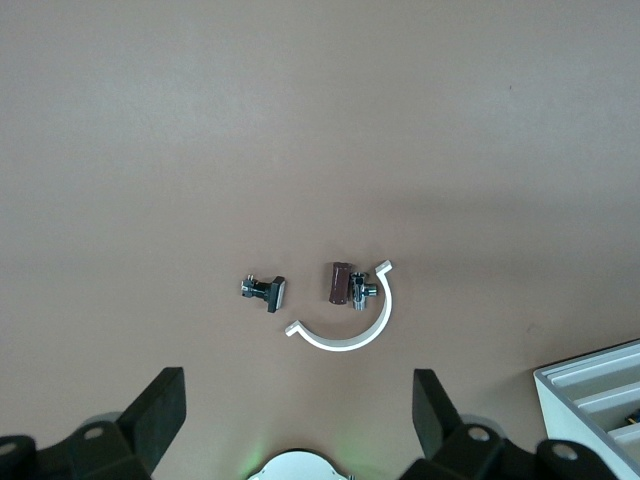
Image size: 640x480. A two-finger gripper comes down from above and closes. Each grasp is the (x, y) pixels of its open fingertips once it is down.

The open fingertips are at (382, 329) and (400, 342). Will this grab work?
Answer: No

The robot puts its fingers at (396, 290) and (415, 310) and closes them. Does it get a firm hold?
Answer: No

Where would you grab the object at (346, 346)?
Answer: [[345, 330], [363, 349]]

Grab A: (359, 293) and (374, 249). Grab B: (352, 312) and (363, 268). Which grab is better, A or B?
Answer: B

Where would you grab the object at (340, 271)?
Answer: [[336, 307], [364, 267]]

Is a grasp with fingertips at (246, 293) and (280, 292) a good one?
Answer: No

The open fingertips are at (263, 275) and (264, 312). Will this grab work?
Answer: Yes

